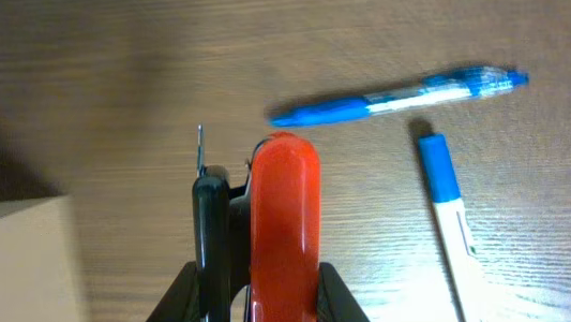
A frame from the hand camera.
Distance of the point at (35, 258) from the lens? I need it in cm. Format: JSON
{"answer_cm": 19.2}
Which of the point at (486, 157) or the point at (13, 303) is the shorter distance from the camera? Format: JSON
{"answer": "point at (13, 303)"}
How much distance separates the camera from the point at (538, 245)? I need it in cm. Format: JSON
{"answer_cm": 22.2}
Find the distance between the point at (341, 108) and the camera. I need it in cm. Format: JSON
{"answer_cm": 20.1}
Where along the depth axis is the point at (60, 177), counting from the camera? I need it in cm. Format: JSON
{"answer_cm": 22.1}
From the camera, how far is the point at (376, 42)? I need it in cm. Format: JSON
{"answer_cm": 20.5}
